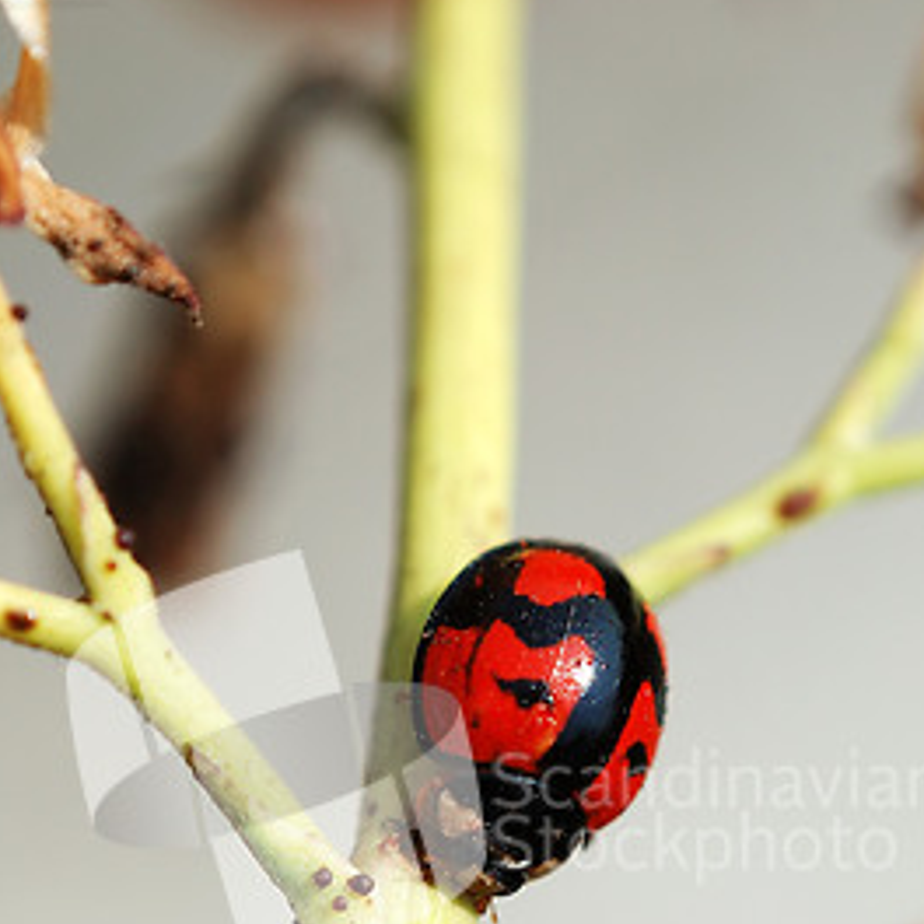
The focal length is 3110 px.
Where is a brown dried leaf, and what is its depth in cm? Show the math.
Position in the image: (236, 337)
Opposite edges: (141, 558), (320, 71)
Span in pixels = sqrt((320 - 141)**2 + (558 - 71)**2) = 519 px
True span ~ 1.3 cm
Distance from the camera = focal length * true span / span in pixels = 3110 * 1.3 / 519 = 7.8 cm
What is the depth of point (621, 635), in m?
0.049
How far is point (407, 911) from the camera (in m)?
0.050
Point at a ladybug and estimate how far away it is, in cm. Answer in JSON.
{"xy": [533, 712], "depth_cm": 4.8}
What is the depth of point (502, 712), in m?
0.048
